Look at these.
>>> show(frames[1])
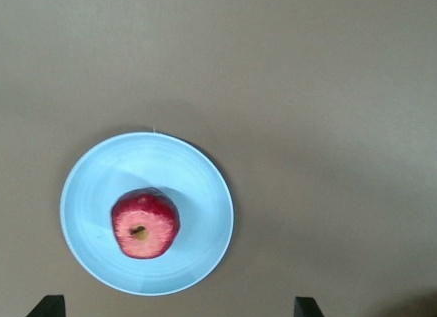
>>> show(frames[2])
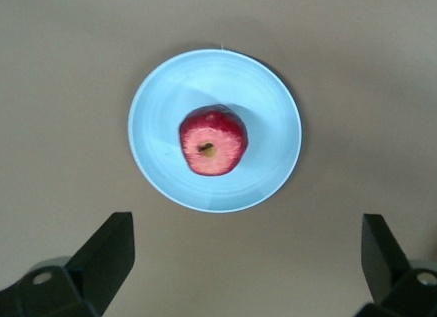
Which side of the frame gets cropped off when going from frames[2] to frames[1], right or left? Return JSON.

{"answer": "left"}

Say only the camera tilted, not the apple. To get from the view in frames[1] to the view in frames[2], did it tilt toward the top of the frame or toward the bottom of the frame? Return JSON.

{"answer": "toward the bottom of the frame"}

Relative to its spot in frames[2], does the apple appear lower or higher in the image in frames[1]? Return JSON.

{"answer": "lower"}

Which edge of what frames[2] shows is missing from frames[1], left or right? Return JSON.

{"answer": "left"}

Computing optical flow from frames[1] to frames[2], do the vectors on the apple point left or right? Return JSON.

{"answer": "right"}

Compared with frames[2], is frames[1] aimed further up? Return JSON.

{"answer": "yes"}

